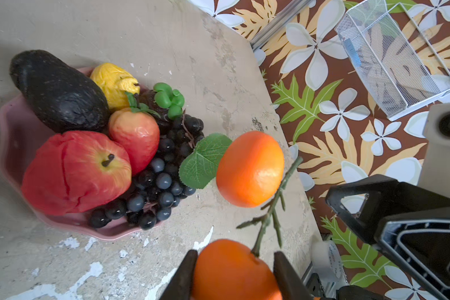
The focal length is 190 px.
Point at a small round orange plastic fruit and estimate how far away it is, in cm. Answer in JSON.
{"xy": [235, 293], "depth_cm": 7.0}
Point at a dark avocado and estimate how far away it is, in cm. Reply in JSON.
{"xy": [66, 99], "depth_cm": 17.1}
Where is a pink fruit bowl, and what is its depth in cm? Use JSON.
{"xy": [24, 132], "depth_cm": 17.9}
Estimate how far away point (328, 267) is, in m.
0.493
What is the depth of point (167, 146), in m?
0.236
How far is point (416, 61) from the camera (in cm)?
49.5
